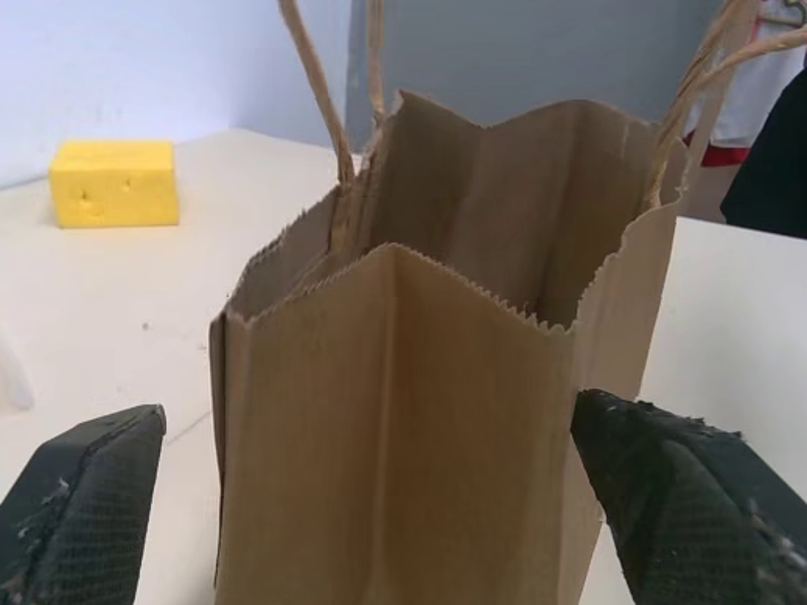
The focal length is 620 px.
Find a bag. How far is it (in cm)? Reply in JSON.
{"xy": [406, 347], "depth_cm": 11.9}
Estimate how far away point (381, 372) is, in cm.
12.2
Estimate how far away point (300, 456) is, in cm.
11.8
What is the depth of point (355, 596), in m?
0.158
